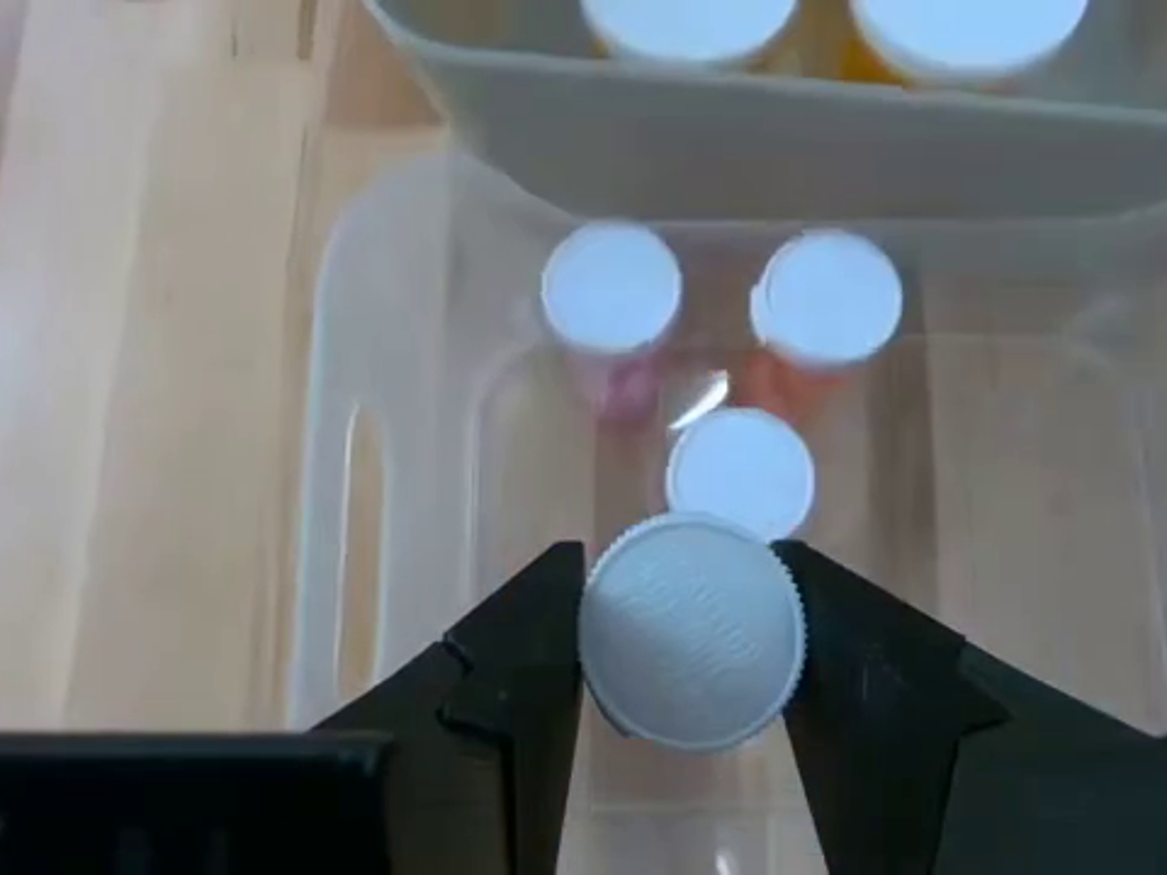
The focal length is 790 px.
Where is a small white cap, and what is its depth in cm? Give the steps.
Position in the image: (689, 616)
Opposite edges: (670, 745), (715, 520)
Apparent size = sqrt((715 - 670)**2 + (745 - 520)**2) = 229 px
Physical size ~ 2.6 cm
Depth = focal length * physical size / apparent size = 790 * 2.6 / 229 = 9.0 cm
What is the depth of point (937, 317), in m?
0.21
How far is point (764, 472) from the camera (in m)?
0.15
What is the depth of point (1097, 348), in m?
0.21
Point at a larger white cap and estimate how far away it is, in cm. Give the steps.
Position in the image: (946, 40)
Opposite edges: (866, 42), (1063, 42)
Apparent size = 1063 - 866 = 197 px
Physical size ~ 3.6 cm
Depth = focal length * physical size / apparent size = 790 * 3.6 / 197 = 14.4 cm
